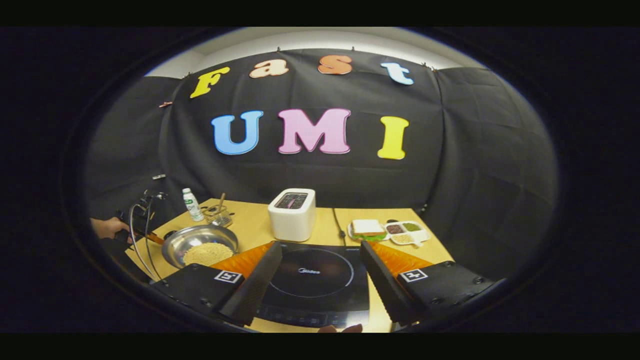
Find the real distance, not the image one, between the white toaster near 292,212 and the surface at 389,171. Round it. 0.58 m
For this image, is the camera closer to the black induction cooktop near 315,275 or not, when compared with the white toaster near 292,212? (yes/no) Yes
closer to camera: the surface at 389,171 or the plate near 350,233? The plate near 350,233
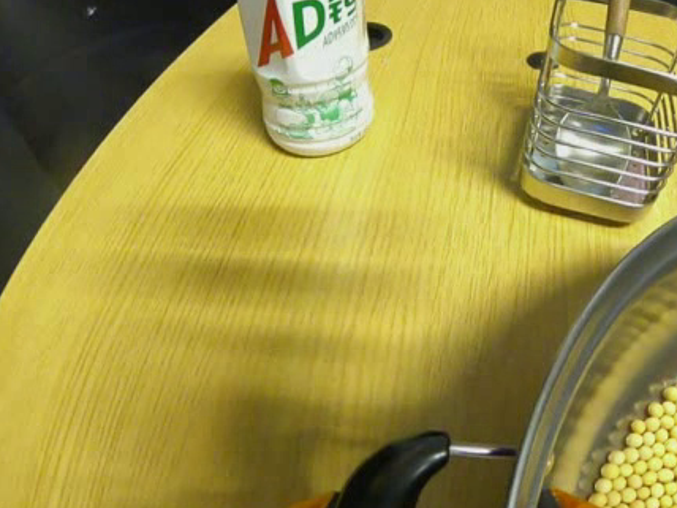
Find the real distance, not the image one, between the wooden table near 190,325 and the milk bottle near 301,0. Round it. 0.17 m
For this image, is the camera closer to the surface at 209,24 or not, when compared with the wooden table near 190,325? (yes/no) No
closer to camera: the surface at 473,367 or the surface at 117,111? The surface at 473,367
